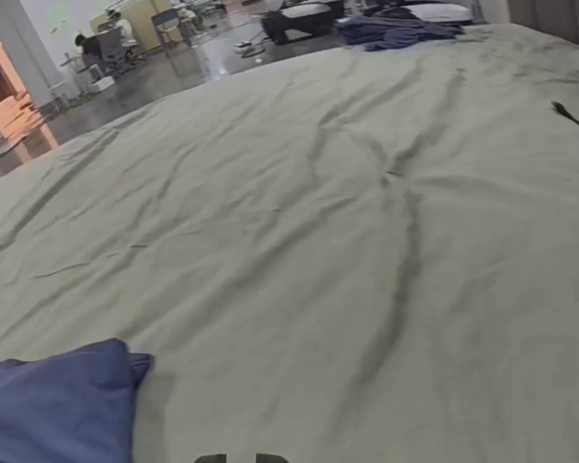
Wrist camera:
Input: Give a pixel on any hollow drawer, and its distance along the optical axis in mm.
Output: I don't see the hollow drawer anywhere in the frame.
Input: Point to any shirt.
Output: (54, 428)
